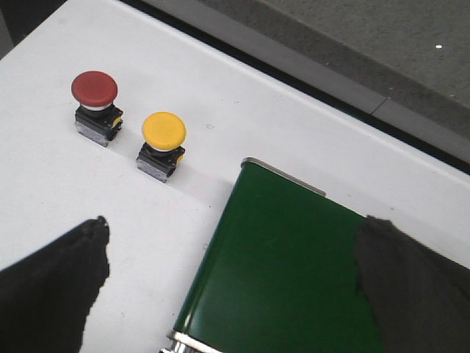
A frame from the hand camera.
Q1. To tow the yellow button at <164, 130> farther from the red button at <93, 87>, which way should the robot drag it, right or left?
A1. Right

Q2. Camera's view: is leftward or rightward the way to push the yellow button at <164, 130> so it ends up touching the red button at <93, 87>?
A2. Leftward

